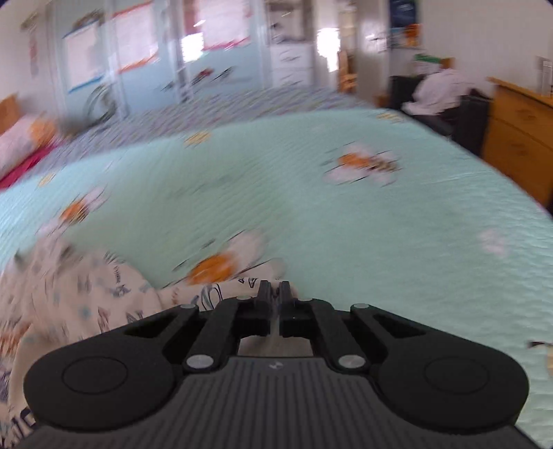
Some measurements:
<question>Estimate, in the real 3D scene, the distance from the point at (465, 210) to the point at (341, 209).</question>
<answer>About 19.4 cm.</answer>
<question>Please compare the point at (466, 102) and the point at (161, 38) and say which is nearer to the camera.</question>
<answer>The point at (466, 102), by the look of it.</answer>
<question>I want to know how far the point at (373, 31) is from the camera.</question>
<answer>That's 192.8 cm.</answer>
<question>Let me know the depth of the point at (341, 209).</question>
<answer>Estimated at 33.4 cm.</answer>
